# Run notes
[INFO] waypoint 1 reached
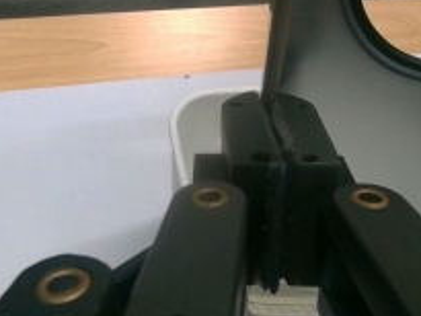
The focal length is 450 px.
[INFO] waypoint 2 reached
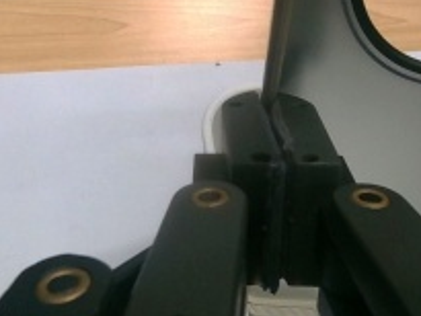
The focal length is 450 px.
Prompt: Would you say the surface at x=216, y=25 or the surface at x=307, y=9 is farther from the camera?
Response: the surface at x=216, y=25

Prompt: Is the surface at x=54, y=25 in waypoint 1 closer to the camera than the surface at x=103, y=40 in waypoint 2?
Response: no

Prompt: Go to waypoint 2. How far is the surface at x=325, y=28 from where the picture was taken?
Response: approximately 107 mm

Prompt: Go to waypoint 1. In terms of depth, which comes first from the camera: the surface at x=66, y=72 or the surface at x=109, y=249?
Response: the surface at x=109, y=249

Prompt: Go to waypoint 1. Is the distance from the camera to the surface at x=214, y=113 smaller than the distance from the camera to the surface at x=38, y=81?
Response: yes

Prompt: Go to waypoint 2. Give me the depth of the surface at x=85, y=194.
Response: approximately 231 mm

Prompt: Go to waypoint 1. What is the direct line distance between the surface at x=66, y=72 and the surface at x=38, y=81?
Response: approximately 22 mm

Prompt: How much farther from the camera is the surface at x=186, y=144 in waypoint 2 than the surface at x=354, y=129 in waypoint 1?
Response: 119 mm

